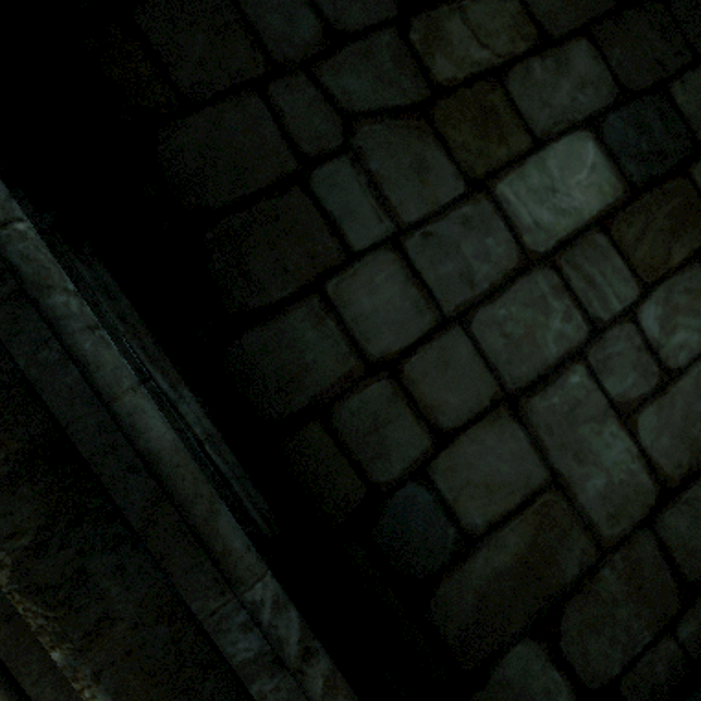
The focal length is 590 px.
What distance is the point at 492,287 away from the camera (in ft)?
7.23

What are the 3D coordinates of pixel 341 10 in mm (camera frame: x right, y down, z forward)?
(-23, -1244, 2213)

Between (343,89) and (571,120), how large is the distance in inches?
37.5

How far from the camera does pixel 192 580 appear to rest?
129 centimetres

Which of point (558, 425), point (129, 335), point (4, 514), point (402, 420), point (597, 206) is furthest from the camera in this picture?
point (597, 206)

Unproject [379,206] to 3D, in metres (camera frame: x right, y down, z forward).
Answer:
(0.12, -0.52, 2.15)

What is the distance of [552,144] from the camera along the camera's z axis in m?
2.34

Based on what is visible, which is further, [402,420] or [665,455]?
[665,455]

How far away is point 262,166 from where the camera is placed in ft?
6.79

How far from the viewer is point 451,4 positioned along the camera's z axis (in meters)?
2.33

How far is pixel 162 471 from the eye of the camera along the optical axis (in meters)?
1.28

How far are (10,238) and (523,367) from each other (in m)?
1.66

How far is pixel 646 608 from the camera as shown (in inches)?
85.5

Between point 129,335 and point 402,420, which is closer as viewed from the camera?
point 129,335

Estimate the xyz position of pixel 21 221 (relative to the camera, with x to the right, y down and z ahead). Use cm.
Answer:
(-68, -27, 129)

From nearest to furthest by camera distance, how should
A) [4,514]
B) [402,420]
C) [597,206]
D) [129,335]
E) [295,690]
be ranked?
[4,514]
[295,690]
[129,335]
[402,420]
[597,206]

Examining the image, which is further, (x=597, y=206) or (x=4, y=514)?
(x=597, y=206)

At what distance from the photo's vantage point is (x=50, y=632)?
1.14m

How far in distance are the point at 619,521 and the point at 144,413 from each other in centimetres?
182

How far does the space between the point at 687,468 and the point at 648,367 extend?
0.44m

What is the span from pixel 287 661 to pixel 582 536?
53.0 inches

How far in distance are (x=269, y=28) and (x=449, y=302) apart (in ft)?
3.79

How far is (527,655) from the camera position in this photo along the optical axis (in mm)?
2041
